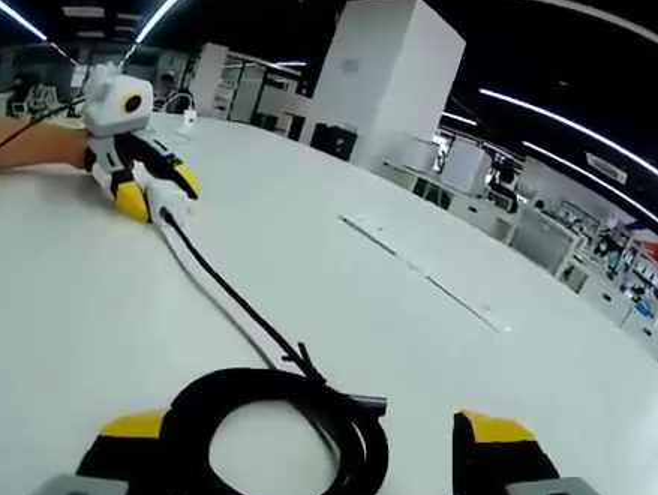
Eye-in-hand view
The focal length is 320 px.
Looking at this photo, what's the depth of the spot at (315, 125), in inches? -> 133.9 in
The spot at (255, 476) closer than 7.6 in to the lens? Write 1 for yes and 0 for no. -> 1
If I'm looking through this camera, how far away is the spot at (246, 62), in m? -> 5.572 m
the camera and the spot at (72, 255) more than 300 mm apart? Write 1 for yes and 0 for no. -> 0
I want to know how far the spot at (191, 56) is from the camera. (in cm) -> 527.6 cm
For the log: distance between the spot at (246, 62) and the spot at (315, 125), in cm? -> 361.2 cm
